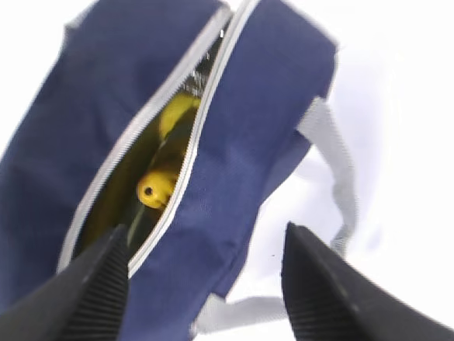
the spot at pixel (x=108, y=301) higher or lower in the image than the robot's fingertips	Lower.
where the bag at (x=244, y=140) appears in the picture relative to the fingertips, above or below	Above.
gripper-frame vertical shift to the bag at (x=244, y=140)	Up: 13 mm.
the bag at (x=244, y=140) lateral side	Right.
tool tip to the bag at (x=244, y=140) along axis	70 mm.
